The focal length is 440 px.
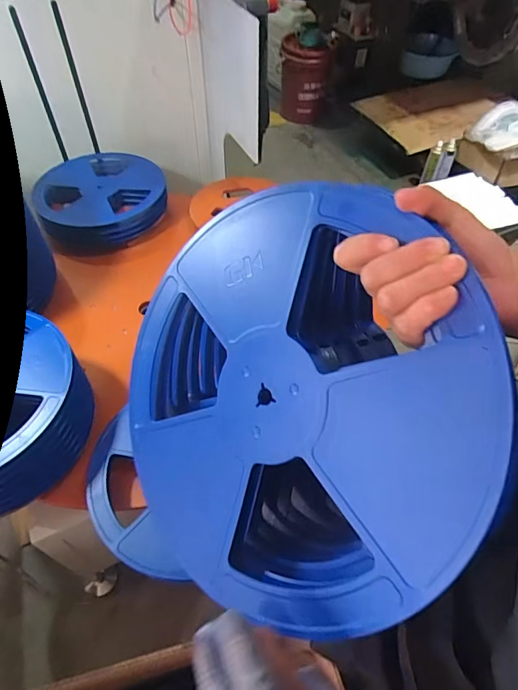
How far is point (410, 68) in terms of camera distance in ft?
7.319

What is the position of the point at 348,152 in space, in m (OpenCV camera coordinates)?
(0.441, -0.953, 2.199)

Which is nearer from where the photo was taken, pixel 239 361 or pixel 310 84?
pixel 239 361

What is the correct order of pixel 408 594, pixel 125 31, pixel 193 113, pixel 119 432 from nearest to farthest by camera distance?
pixel 408 594
pixel 119 432
pixel 125 31
pixel 193 113

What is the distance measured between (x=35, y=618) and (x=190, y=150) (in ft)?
4.202

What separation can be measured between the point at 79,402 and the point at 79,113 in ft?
2.605

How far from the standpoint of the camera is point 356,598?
0.916 feet

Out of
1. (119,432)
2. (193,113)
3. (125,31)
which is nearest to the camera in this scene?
(119,432)

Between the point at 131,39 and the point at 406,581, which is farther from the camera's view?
the point at 131,39

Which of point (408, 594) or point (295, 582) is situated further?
point (295, 582)

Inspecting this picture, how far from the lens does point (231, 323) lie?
0.399 meters

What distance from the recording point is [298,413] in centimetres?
31.6

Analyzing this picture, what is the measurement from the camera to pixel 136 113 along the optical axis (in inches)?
47.35

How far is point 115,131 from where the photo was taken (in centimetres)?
123.6

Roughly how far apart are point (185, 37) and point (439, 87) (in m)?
1.722

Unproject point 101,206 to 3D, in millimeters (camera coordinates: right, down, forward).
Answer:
(-372, -328, 1051)

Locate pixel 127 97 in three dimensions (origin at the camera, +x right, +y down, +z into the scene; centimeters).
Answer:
(-34.5, -64.7, 116.1)

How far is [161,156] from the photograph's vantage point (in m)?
1.315

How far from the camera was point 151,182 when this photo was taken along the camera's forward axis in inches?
42.93

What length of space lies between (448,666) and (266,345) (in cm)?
24.0

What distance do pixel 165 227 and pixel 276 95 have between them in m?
1.557

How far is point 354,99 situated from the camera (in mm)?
2232

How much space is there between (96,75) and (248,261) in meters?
1.019
